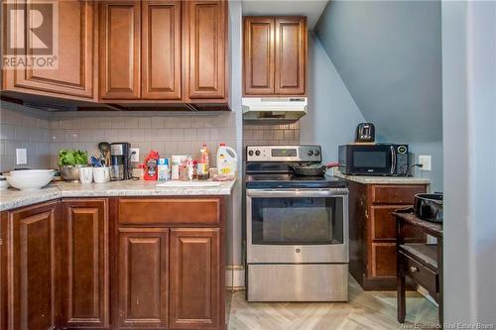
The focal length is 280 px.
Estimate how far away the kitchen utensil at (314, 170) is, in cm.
232.0
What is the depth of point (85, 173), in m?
1.874
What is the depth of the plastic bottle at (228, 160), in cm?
217.4
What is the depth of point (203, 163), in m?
2.117
